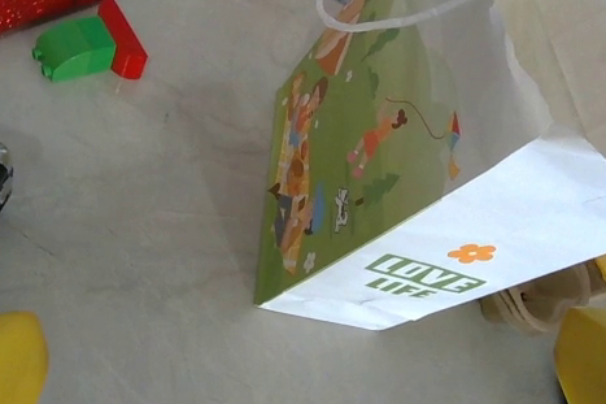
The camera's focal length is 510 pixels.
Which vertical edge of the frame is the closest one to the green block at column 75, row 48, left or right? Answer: Left
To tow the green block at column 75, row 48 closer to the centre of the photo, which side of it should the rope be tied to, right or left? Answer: Right
